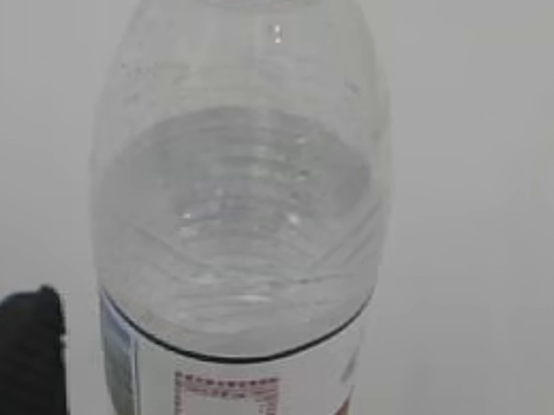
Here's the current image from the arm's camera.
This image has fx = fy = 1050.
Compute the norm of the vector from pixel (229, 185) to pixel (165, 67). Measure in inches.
1.0 in
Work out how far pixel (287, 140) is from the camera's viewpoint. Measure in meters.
0.194 m
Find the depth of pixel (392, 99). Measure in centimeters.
44.9 cm
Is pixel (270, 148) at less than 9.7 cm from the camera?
No
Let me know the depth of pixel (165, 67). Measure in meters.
0.189 m
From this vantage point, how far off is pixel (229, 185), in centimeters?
19.8 cm
